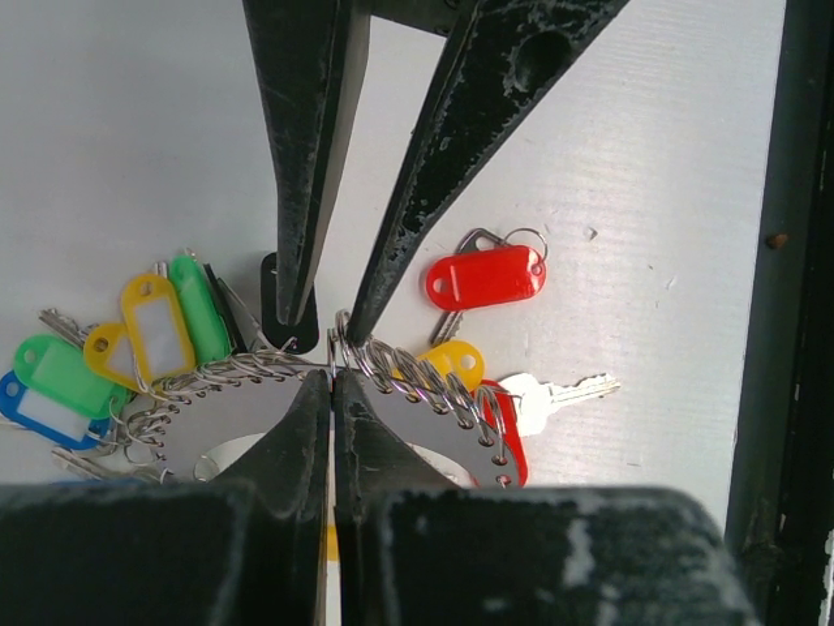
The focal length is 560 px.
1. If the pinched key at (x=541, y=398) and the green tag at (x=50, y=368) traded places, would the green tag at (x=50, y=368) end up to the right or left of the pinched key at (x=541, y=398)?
right
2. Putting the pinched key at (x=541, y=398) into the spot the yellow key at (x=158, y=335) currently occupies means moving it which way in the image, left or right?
left
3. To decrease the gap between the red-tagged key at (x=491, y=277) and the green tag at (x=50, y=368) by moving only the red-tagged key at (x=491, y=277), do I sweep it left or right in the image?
left
